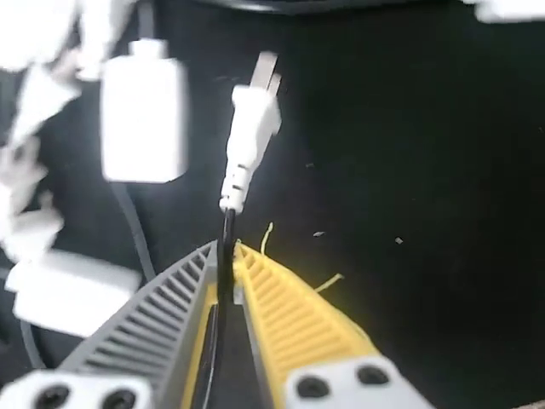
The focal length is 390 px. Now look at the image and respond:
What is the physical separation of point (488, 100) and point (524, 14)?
37 millimetres

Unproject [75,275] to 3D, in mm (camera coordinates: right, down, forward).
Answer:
(-90, 36, 188)

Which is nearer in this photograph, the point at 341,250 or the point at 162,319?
the point at 162,319

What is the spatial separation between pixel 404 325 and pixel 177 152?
0.141 meters

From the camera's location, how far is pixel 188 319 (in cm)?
9.3

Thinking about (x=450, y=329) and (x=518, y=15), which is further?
(x=450, y=329)

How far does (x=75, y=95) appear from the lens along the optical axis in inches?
6.66

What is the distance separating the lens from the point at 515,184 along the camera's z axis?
179 mm

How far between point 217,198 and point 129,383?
0.123 metres

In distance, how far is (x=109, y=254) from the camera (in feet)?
0.651

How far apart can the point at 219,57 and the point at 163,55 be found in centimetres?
2.5

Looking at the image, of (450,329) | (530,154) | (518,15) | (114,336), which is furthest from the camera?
(450,329)

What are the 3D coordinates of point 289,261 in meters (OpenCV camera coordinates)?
(0.014, 0.031, 0.194)

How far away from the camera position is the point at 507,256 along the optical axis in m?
0.187

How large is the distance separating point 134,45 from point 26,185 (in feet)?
0.276

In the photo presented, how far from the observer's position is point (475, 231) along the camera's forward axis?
185mm

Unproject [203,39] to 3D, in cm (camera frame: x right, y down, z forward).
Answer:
(-2.6, -7.1, 17.2)

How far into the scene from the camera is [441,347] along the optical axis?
0.200 m

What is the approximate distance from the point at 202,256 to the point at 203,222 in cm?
7.3

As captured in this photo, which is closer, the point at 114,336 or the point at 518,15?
the point at 114,336

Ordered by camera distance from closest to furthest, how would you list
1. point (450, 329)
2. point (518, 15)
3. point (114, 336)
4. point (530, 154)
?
point (114, 336)
point (518, 15)
point (530, 154)
point (450, 329)

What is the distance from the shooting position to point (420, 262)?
19.0cm

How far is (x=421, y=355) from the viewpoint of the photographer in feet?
0.662
